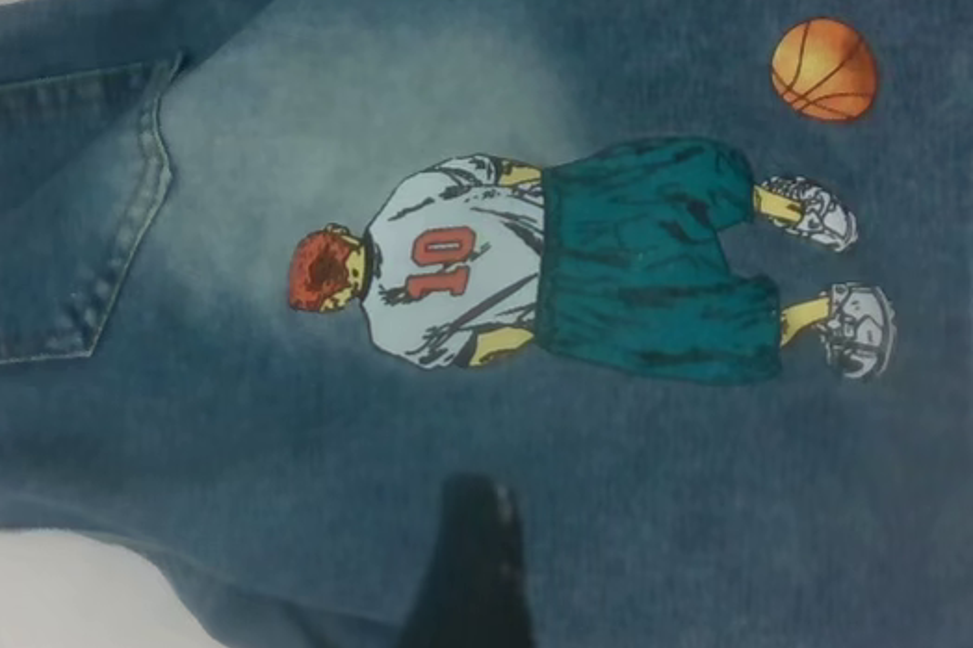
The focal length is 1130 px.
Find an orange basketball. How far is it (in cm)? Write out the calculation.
Position in the image: (825, 67)
Edges: (773, 70), (875, 70)
Apparent size = 875 - 773 = 102 px
Actual size ≈ 2.5 cm
Distance = focal length * actual size / apparent size = 1130 * 2.5 / 102 = 27.7 cm
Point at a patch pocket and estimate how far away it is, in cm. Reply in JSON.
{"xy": [8, 221], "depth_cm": 35.1}
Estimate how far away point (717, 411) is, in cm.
26.8
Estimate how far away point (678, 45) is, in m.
0.292
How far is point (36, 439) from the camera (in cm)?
34.8
